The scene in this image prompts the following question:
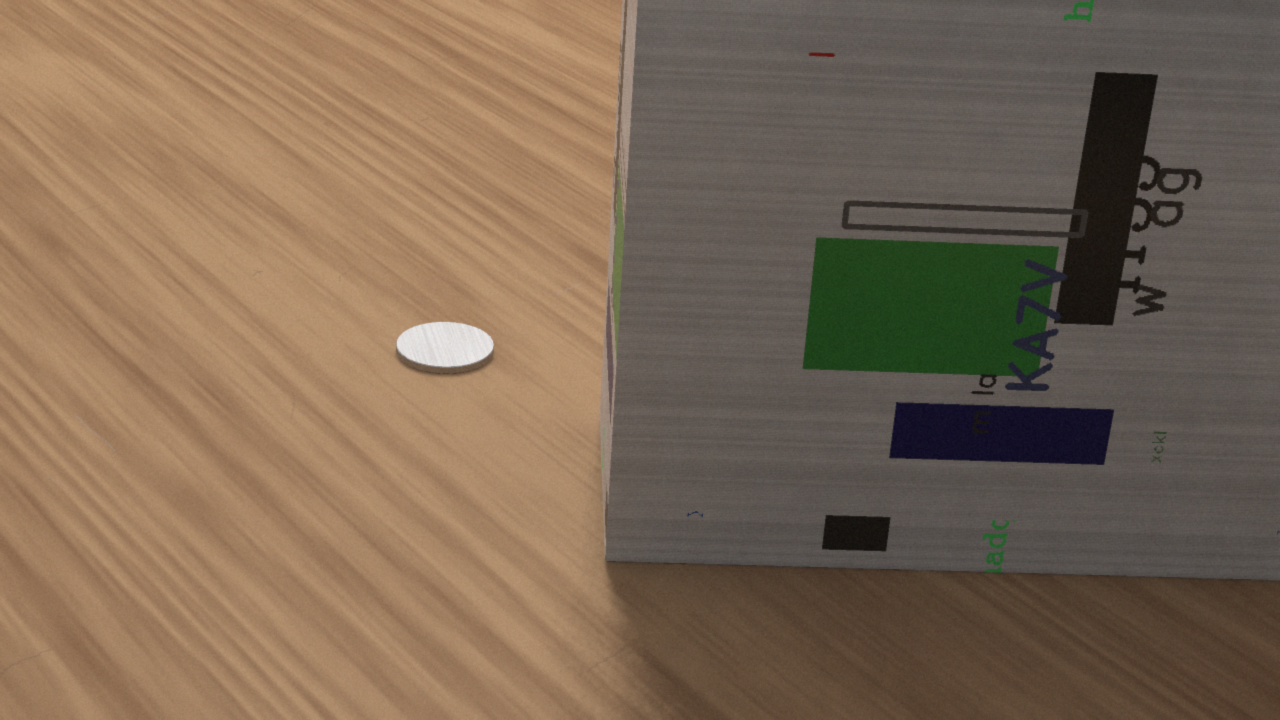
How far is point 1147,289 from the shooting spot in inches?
16.05

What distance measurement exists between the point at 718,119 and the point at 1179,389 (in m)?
0.109

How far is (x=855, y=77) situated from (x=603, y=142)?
0.841 feet

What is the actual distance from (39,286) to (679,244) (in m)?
0.205

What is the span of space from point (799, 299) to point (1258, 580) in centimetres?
11.9

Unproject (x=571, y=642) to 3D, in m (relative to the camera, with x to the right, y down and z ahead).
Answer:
(-0.013, 0.055, 0.408)

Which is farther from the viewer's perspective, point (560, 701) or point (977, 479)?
point (977, 479)

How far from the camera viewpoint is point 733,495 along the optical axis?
426 millimetres

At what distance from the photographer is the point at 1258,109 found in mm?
391

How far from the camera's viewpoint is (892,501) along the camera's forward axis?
428 mm

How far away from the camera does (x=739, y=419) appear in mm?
418

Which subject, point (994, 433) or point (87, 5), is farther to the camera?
point (87, 5)

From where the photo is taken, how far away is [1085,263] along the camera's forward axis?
405mm

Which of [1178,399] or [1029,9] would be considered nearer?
[1029,9]

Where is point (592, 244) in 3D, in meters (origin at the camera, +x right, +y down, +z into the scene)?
(-0.013, -0.031, 0.571)

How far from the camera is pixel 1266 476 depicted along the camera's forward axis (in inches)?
16.87

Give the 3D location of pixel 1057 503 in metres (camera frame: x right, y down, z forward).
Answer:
(0.085, 0.029, 0.430)

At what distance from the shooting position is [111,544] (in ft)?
1.407

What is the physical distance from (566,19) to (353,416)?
11.38 inches

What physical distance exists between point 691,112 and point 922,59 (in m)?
0.043

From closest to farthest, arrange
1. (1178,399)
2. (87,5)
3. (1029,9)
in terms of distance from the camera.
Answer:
(1029,9) < (1178,399) < (87,5)

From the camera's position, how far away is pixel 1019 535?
43.3 centimetres

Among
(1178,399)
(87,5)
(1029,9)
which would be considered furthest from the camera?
(87,5)
